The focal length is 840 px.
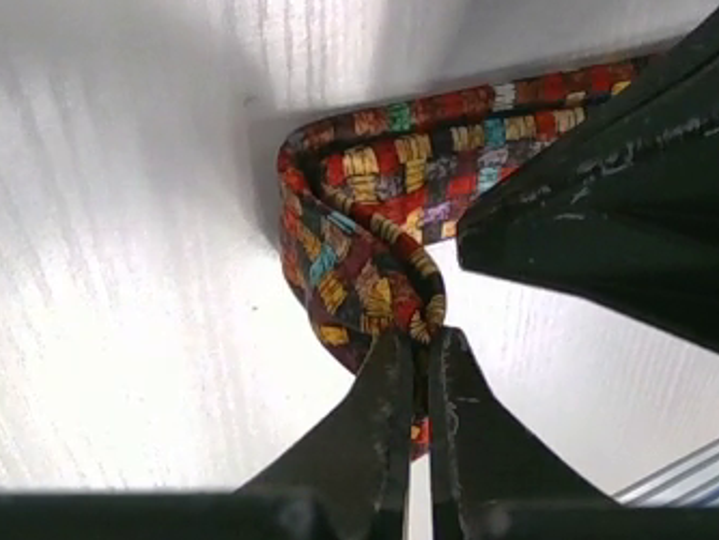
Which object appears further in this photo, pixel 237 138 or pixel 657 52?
pixel 657 52

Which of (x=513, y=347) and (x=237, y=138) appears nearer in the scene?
(x=237, y=138)

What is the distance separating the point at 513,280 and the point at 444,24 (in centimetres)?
5.7

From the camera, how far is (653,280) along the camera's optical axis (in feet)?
0.54

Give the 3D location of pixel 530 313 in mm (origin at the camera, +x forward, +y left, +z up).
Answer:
(262, -54, -13)

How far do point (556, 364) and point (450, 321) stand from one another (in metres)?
0.07

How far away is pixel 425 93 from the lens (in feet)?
0.61

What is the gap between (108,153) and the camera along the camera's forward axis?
0.16 meters

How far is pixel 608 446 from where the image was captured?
363mm

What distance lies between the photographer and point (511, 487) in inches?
3.06

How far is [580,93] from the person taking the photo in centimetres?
19.8

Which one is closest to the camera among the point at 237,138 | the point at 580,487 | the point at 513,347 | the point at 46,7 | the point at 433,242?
the point at 580,487

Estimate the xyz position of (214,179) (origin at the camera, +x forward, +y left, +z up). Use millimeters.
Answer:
(174, 30, 19)

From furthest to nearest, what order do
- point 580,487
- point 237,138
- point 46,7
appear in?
1. point 237,138
2. point 46,7
3. point 580,487

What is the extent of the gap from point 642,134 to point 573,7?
0.06 metres

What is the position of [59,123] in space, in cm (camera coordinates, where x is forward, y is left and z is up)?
(15.1, 5.3, 2.6)

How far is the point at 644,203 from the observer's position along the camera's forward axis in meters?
0.15

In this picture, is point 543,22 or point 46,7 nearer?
point 46,7

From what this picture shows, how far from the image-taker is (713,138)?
13.8 cm

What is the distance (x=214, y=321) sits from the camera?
7.87 inches

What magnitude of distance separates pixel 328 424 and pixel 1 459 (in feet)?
0.41

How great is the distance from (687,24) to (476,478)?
171 millimetres

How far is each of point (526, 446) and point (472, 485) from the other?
1.4cm
